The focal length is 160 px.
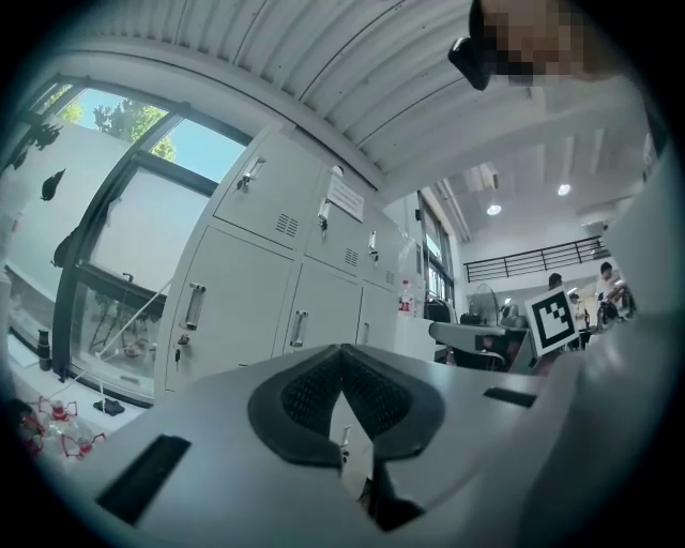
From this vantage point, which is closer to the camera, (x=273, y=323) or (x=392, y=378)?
(x=392, y=378)

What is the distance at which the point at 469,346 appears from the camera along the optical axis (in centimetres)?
15.9

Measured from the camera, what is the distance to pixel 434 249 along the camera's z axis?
391.3cm

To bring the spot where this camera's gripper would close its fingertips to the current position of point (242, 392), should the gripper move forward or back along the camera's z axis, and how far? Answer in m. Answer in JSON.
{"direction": "back", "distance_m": 0.057}

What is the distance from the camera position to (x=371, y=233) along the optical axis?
2.595ft

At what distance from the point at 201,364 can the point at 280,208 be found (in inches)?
19.38

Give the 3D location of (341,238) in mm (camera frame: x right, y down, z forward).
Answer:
(6, -130, 650)

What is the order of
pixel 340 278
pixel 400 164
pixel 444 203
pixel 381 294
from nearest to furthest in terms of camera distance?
pixel 340 278, pixel 381 294, pixel 400 164, pixel 444 203

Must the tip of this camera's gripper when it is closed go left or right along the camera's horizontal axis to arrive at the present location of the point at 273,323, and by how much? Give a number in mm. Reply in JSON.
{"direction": "left", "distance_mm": 195}

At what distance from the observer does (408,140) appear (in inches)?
50.63

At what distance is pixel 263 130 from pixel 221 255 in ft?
1.69

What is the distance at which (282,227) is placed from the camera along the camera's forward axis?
1.587 feet

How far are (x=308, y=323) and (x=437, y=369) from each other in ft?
1.53

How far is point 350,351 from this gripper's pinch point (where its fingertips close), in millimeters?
11

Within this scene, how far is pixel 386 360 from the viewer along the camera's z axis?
0.284 ft

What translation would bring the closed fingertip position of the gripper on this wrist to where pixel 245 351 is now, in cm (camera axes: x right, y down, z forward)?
(-25.2, 15.7, 24.6)

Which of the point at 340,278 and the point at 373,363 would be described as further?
the point at 340,278

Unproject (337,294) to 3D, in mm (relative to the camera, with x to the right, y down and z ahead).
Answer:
(-11, 91, 587)

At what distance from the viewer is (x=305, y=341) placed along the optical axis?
472 mm

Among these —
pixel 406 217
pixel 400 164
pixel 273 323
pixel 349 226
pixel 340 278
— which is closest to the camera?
pixel 273 323

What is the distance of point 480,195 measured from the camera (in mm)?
3801

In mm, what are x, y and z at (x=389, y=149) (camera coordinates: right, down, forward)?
(510, -1273, 1435)

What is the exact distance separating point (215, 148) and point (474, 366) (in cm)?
185.9

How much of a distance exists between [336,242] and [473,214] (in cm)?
632.9

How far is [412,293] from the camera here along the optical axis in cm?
101.8

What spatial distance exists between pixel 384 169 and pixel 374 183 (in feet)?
0.79

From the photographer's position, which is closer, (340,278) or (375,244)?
(340,278)
